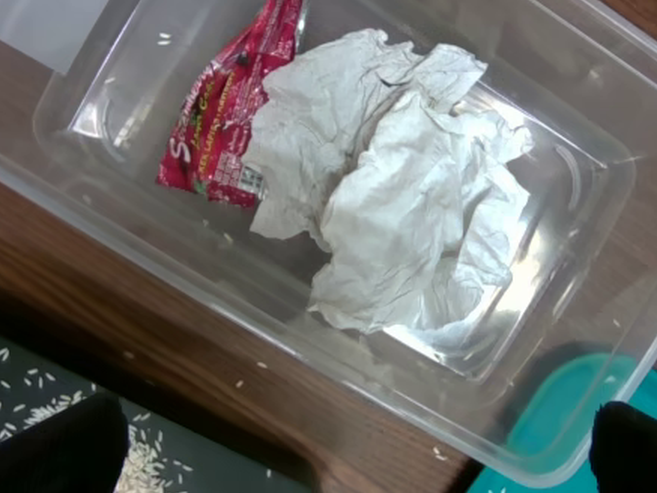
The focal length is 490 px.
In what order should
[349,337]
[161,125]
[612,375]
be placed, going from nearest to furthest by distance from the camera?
1. [612,375]
2. [349,337]
3. [161,125]

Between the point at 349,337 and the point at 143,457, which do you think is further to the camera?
the point at 143,457

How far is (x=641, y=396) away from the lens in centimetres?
30.2

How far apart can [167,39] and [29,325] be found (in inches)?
7.46

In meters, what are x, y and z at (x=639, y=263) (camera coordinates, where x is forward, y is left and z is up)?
(0.273, -0.182, -0.010)

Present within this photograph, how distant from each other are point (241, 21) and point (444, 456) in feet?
0.974

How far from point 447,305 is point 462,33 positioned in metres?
0.161

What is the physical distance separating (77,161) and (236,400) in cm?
17.0

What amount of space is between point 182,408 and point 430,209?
0.634ft

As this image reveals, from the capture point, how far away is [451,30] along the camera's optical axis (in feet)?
0.940

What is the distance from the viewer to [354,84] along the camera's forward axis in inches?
10.77

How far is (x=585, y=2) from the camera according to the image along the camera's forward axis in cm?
19.1

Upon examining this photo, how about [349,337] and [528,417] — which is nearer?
[349,337]

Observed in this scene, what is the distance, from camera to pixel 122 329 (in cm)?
30.4

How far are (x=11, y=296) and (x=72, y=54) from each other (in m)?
0.147

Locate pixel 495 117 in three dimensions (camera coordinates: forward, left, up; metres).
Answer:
(0.272, -0.095, 0.073)

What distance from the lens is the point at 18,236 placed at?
0.987ft

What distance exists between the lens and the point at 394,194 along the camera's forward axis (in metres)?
0.261

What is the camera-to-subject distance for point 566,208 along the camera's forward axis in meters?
0.299

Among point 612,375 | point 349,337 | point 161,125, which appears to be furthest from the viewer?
point 161,125

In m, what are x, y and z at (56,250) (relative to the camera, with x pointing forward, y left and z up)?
(0.301, 0.162, -0.002)

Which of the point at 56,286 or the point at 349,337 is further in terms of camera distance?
the point at 56,286

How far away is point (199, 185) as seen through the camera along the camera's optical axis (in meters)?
0.274
